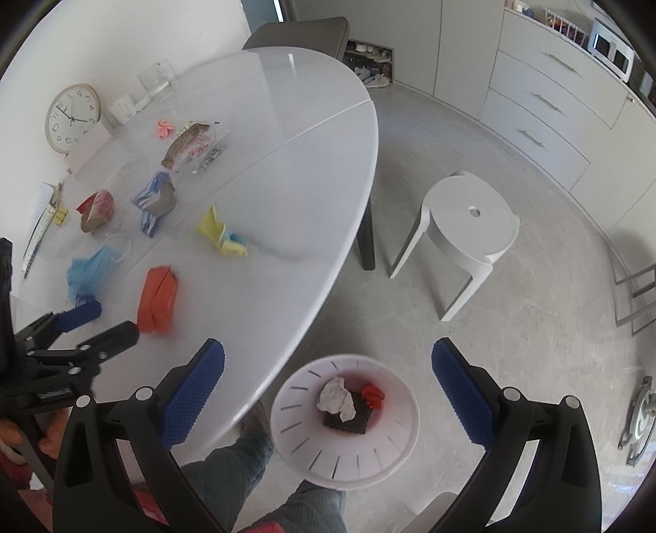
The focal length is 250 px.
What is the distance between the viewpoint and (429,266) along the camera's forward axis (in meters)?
0.981

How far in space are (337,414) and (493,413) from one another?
0.586 m

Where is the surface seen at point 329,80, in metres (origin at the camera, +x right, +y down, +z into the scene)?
(0.004, -0.351, 0.372)

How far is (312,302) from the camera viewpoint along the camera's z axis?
21.5 centimetres

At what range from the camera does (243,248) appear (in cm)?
23.5

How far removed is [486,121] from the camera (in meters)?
1.219

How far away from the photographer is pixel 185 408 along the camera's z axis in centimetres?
6.9

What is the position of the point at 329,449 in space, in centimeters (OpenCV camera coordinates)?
(0.5, 38.5, 44.4)

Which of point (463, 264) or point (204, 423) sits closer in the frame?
point (204, 423)

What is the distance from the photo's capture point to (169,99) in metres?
0.495

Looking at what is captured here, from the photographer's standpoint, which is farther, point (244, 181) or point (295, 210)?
point (244, 181)

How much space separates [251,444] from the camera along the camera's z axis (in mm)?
650

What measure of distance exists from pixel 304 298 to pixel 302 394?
0.346 meters

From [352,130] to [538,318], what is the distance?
110.8 centimetres

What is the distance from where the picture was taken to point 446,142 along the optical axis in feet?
4.129

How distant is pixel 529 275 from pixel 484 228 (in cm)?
64.0

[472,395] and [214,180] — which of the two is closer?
[472,395]

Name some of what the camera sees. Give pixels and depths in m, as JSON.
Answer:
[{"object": "bin", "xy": [402, 447], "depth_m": 0.344}]
